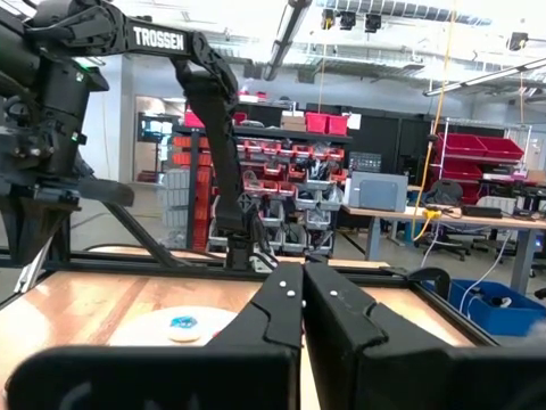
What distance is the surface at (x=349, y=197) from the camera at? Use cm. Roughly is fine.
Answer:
251 cm
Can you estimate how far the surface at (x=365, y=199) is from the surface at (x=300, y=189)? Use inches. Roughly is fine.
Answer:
17 in
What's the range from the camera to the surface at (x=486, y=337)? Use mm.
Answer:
571 mm
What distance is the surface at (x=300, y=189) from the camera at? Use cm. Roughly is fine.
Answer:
257 cm
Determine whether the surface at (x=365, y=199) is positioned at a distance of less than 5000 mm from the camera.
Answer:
Yes
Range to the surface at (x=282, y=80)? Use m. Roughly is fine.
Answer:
5.19 m
